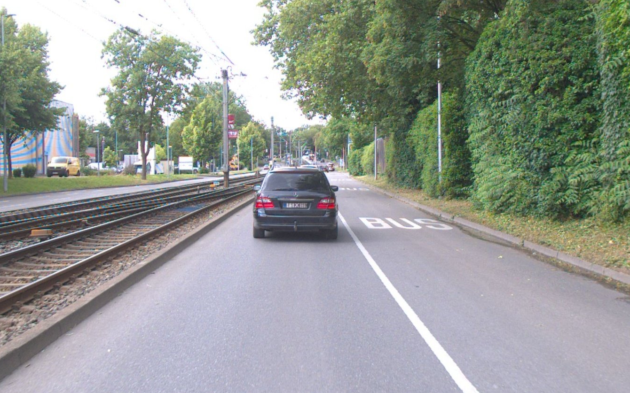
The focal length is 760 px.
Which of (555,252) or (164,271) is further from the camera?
(555,252)

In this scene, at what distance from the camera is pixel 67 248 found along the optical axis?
1418 centimetres

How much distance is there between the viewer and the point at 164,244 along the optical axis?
44.7ft

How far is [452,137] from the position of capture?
94.5ft

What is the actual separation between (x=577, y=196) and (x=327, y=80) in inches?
836

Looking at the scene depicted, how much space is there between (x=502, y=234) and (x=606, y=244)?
477 cm

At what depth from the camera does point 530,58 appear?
17.1 metres

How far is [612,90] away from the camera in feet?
47.8

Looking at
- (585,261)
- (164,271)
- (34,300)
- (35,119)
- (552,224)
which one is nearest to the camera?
(34,300)

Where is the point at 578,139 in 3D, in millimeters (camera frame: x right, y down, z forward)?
(5562, -1150, 16104)

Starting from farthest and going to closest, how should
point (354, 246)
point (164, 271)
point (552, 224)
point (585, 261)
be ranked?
point (552, 224) > point (354, 246) > point (585, 261) > point (164, 271)

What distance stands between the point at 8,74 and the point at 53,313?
44616mm

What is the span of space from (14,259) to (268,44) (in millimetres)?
32721

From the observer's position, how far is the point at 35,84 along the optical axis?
56.3m

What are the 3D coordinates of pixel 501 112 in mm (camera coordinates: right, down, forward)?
(4737, -2039, 19360)

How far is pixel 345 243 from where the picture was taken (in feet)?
50.0

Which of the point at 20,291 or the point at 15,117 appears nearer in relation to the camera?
the point at 20,291

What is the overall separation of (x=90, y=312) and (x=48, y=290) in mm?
1654

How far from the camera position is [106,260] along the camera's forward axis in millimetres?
11631

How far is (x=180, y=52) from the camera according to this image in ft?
241

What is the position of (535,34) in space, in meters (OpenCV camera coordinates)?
(5.03, -3.54, 17.31)

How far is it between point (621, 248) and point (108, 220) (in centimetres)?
1348

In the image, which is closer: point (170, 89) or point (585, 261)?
point (585, 261)
